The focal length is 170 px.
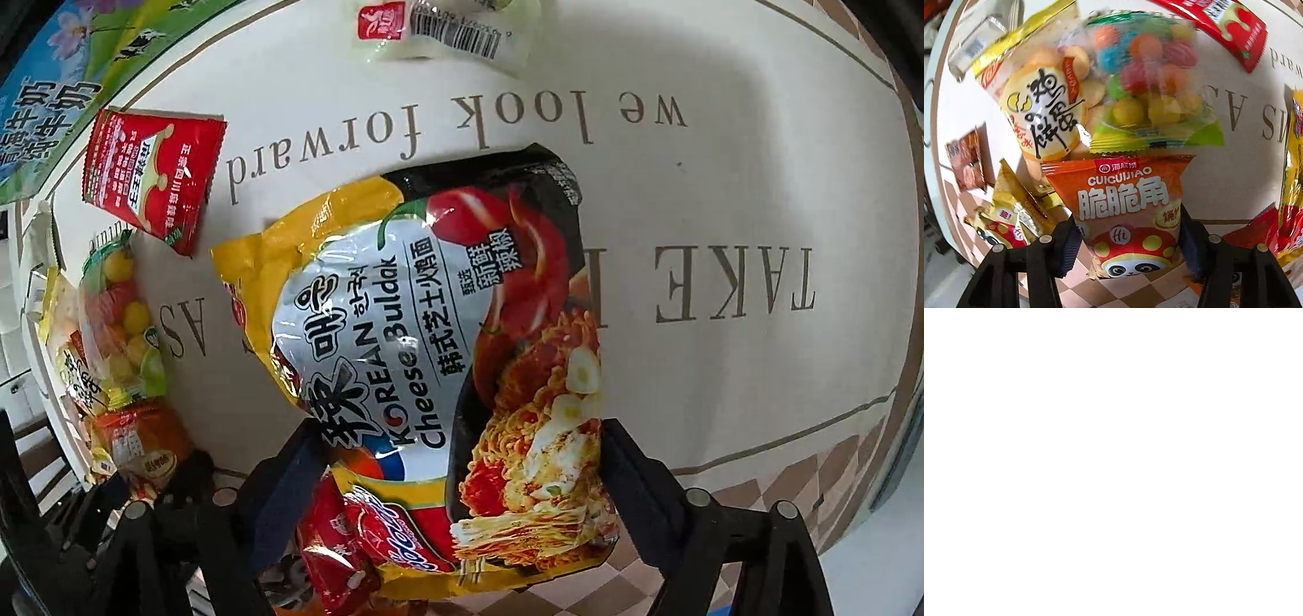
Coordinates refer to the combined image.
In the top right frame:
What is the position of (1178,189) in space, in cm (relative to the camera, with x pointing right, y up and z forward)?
(3.4, -1.9, 8.3)

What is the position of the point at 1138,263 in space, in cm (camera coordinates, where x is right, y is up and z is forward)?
(1.2, -6.0, 7.9)

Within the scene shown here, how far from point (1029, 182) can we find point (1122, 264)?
4.23 inches

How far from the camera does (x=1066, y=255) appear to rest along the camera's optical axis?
68mm

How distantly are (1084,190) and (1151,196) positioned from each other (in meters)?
0.03

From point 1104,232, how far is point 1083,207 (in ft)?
0.06

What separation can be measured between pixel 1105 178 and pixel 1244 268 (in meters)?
0.08

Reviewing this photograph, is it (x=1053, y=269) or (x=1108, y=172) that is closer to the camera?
(x=1053, y=269)

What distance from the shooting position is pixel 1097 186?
0.285 ft

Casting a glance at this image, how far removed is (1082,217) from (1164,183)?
4.6cm

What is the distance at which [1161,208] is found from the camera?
8.1 centimetres

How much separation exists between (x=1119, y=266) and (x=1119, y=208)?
36 millimetres

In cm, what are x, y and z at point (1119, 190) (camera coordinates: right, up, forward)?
(0.3, -1.8, 8.5)

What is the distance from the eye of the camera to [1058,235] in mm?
76

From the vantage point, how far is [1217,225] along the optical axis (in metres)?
0.14

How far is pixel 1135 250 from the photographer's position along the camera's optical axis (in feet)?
0.26

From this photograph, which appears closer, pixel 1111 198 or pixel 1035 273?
pixel 1035 273

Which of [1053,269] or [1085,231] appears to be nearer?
[1053,269]

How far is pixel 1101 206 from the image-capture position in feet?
0.27

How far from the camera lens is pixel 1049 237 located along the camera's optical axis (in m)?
0.07

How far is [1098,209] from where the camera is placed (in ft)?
0.27
